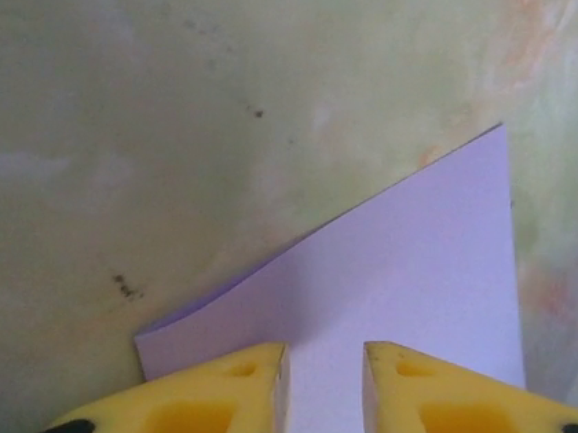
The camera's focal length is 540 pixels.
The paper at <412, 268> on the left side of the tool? Nope.
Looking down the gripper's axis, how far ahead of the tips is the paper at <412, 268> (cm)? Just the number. 2.4
